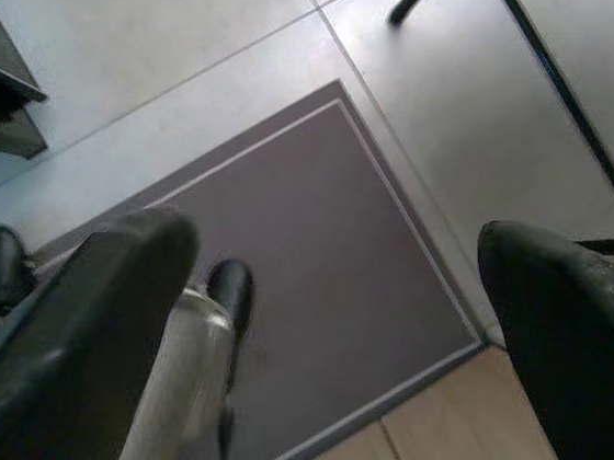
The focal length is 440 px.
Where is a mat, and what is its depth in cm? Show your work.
Position in the image: (313, 263)
Edge pixels: (187, 164), (343, 438)
Span in pixels = √((343 - 187)² + (438 - 164)²) = 315 px
True span ≈ 46.8 cm
Distance from the camera = focal length × true span / span in pixels = 440 × 46.8 / 315 = 65.4 cm
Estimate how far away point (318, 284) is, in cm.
66.8
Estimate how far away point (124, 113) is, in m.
0.662
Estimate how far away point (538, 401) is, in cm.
8.1
